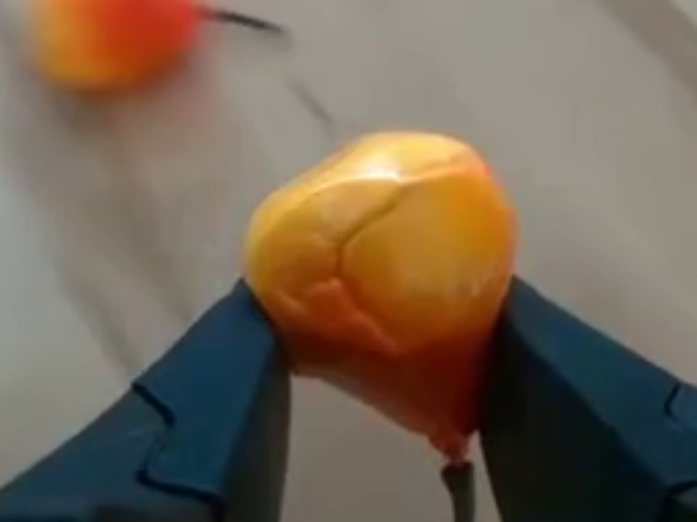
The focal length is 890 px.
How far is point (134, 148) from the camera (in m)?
0.170
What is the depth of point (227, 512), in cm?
6.6
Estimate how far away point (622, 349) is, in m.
0.082
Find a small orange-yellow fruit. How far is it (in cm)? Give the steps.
Location: (382, 275)
Endpoints: (346, 390), (411, 131)
Apparent size = sqrt((411 - 346)**2 + (390 - 131)**2) = 267 px
Real size ~ 2.8 cm
Distance from the camera = focal length * real size / apparent size = 890 * 2.8 / 267 = 9.3 cm
